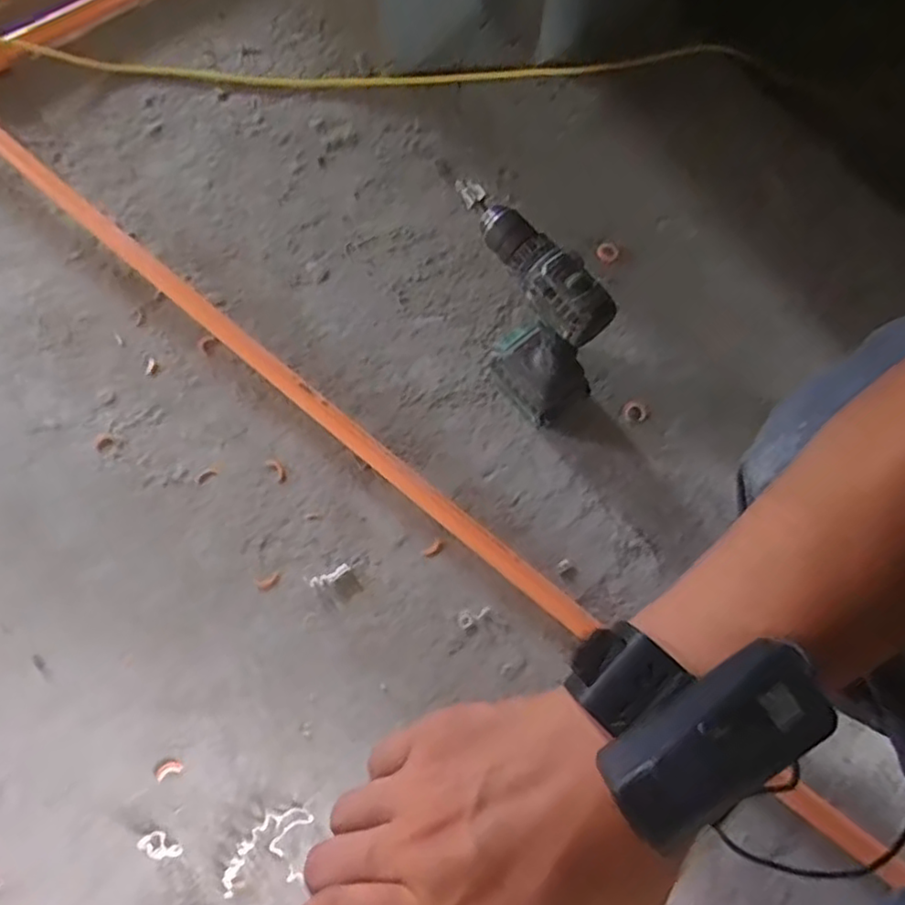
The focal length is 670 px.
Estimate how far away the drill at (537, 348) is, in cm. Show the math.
Edges: (504, 204), (545, 425)
Real size ≈ 23.5 cm
Size in the image = sqrt((545 - 504)^2 + (425 - 204)^2) = 225 px
Depth = focal length * real size / size in the image = 670 * 23.5 / 225 = 70.0 cm
